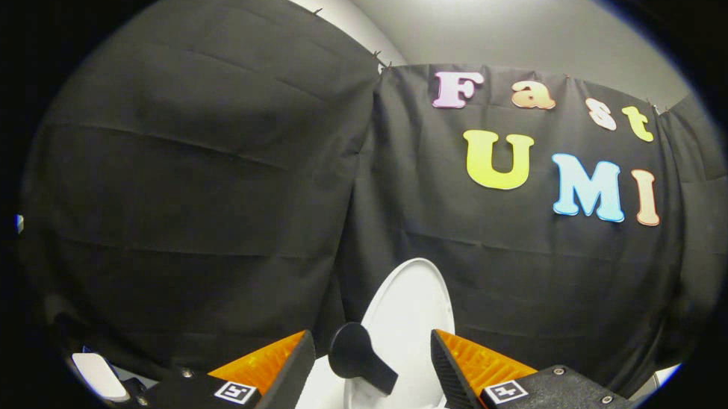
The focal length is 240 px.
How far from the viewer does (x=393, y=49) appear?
7.402 feet

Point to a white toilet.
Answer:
(402,402)

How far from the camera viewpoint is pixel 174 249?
1.709 feet

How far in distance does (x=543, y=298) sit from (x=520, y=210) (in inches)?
16.20

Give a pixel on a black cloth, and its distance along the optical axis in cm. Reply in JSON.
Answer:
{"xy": [192, 178], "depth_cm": 57.6}

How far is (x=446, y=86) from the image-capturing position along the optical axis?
115.4 centimetres

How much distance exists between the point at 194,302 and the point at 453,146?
1.199 m

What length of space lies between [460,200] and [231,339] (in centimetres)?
103.7

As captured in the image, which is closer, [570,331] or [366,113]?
[570,331]

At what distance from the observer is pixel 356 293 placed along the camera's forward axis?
95.9cm

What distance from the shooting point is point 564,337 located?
1.888 ft

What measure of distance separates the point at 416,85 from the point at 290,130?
2.657 ft

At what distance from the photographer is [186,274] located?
1.771 feet

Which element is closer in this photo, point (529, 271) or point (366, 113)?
point (529, 271)

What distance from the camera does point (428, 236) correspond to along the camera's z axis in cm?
94.8

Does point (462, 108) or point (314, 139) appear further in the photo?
point (462, 108)

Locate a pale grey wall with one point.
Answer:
(491,35)

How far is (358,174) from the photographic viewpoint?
1.126m

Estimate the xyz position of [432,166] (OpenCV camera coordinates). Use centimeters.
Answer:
(29.6, -19.4, 103.1)

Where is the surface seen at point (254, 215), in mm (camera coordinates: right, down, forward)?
(-354, 32, 734)
